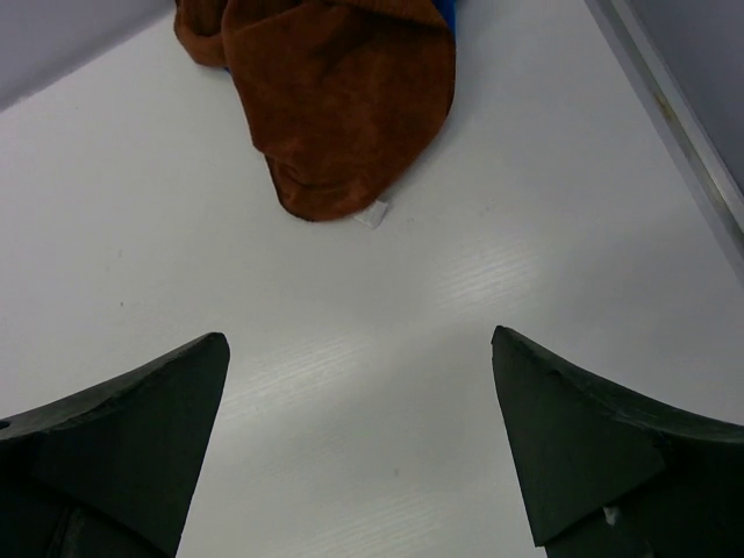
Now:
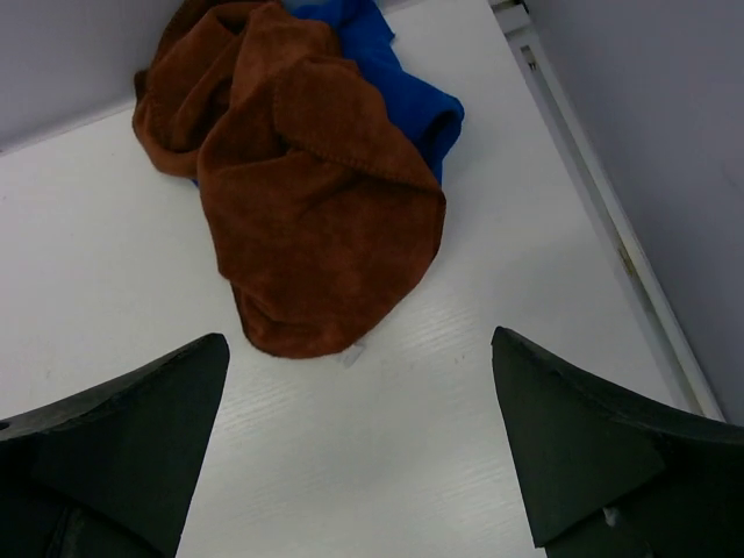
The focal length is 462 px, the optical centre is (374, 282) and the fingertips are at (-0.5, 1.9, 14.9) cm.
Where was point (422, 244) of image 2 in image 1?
[437, 89]
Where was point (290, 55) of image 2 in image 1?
out of view
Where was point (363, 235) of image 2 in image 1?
[378, 85]
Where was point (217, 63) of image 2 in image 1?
out of view
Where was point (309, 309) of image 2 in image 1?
[334, 168]
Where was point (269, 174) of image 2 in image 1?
[284, 29]
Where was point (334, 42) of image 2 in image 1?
out of view
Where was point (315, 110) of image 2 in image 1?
out of view
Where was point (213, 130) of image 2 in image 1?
out of view
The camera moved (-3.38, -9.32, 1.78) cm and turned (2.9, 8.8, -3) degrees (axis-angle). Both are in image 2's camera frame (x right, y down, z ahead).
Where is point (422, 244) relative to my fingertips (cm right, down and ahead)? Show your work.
In image 1: (437, 89)
Lens distortion: small
With the camera's turn undone = (437, 89) rotated by (-2.9, -8.8, 3) degrees = (374, 119)
Parallax in y = 119 - 244 = -125 px
Pixels from centre = 119 - 282 = -163 px
Depth = (focal length * move down - pixels from centre * move ahead) / parallax = (462 * (-9.32) - (-163) * 1.78) / (-125) = (-4305.84 - (-290.14)) / (-125) = -4015.7 / (-125) = 32.1 cm
Right of the camera = (x - centre x) * depth / focal length = (422 - 374) * 32.1 / 462 = 3.3 cm
Down from the camera = (y - centre y) * depth / focal length = (244 - 282) * 32.1 / 462 = -2.6 cm
From the fingertips = (right, down, depth) - fingertips = (3.3, -2.6, 32.1) - (-0.5, 1.9, 14.9) = (3.8, -4.5, 17.2) cm
Between the fingers? no
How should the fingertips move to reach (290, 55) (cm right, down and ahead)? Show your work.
In image 1: out of view, so can't triangulate
Depth by eye: about 28.4 cm
Right of the camera: about -5.2 cm
Down from the camera: about -14.1 cm
From the fingertips = (right, down, depth) - fingertips = (-5.2, -14.1, 28.4) - (-0.5, 1.9, 14.9) = (-4.7, -16.0, 13.5) cm
Between the fingers? no
